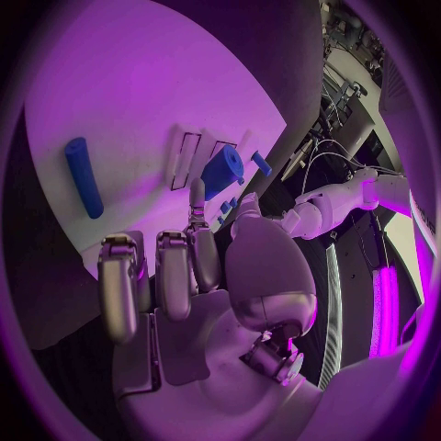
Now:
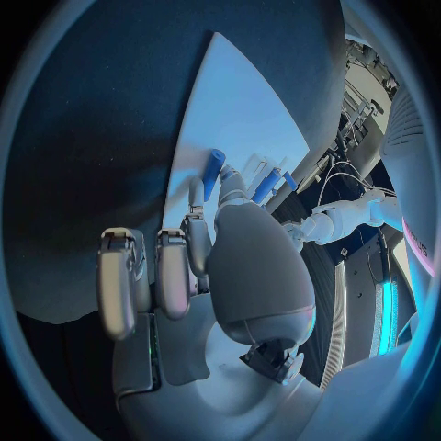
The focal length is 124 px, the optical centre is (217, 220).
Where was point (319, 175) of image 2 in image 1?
[303, 161]
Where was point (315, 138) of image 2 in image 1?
[292, 110]
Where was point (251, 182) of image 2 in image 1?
[184, 172]
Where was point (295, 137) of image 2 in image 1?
[257, 99]
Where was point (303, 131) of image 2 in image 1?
[271, 94]
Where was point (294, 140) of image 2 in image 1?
[256, 104]
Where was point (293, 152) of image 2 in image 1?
[261, 125]
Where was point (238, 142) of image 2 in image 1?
[126, 114]
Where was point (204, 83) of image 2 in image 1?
out of view
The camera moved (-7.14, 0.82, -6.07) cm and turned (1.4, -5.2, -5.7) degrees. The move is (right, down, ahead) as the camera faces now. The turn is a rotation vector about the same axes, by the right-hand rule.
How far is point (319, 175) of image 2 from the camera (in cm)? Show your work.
Match in image 1: (303, 161)
Lens distortion: too large to triangulate
Estimated depth ≈ 149.6 cm
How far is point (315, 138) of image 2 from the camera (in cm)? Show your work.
Match in image 1: (292, 110)
Lens distortion: too large to triangulate
Estimated depth ≈ 26.5 cm
